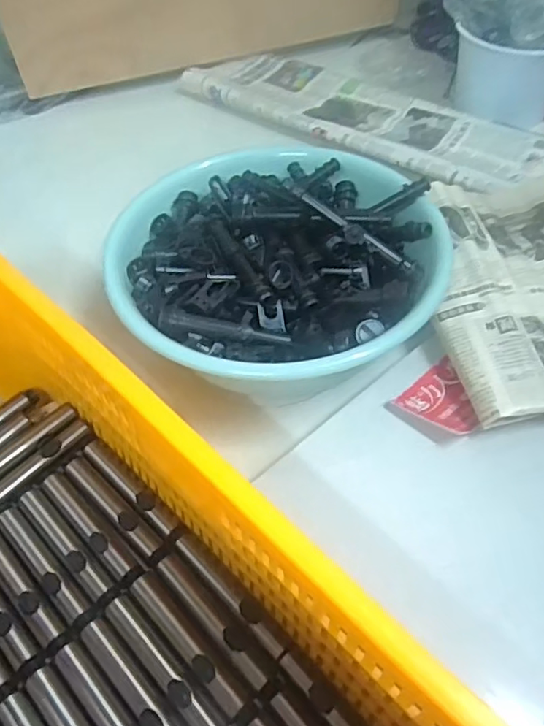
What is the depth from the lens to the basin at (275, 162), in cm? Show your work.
Edge pixels: (103, 276), (451, 276)
Physical size parallel to the image plane: about 33.9 cm
Apparent size = 451 - 103 = 348 px
Focal length: about 580 px
Depth = focal length * physical size / apparent size = 580 * 33.9 / 348 = 56.5 cm
